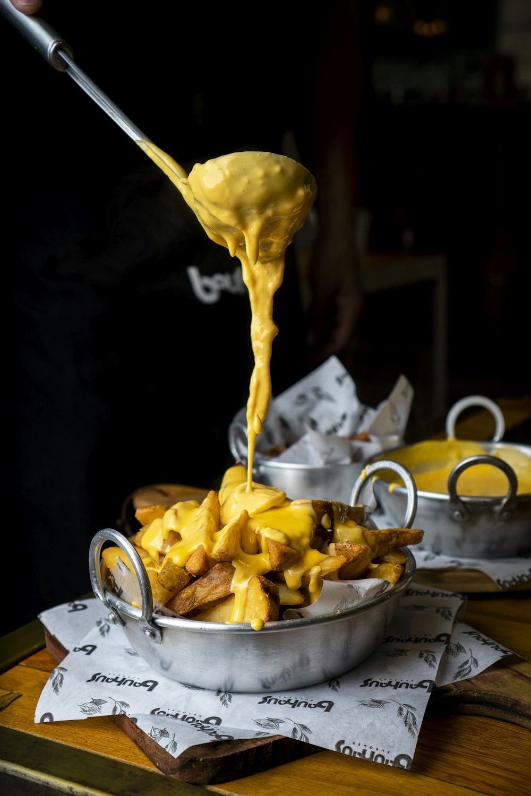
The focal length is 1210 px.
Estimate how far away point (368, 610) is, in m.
0.71
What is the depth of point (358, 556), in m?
0.72
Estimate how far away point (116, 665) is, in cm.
76.9
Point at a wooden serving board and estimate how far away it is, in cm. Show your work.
Location: (207, 754)
Edge pixels: (47, 647), (314, 752)
Size in pixels = sqrt((314 - 47)**2 + (752 - 647)**2) = 287 px
True size ~ 16.1 cm
Depth = focal length * true size / size in pixels = 1210 * 16.1 / 287 = 67.9 cm
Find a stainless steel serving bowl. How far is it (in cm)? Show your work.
Location: (242, 643)
Edge pixels: (111, 619), (378, 646)
Size in pixels = sqrt((378 - 111)**2 + (646 - 619)**2) = 268 px
True size ~ 15.9 cm
Depth = focal length * true size / size in pixels = 1210 * 15.9 / 268 = 71.8 cm
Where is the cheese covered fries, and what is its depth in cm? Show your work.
Location: (258, 552)
Edge pixels: (105, 557), (420, 538)
Size in pixels = sqrt((420 - 105)**2 + (557 - 538)**2) = 316 px
True size ~ 19.2 cm
Depth = focal length * true size / size in pixels = 1210 * 19.2 / 316 = 73.5 cm
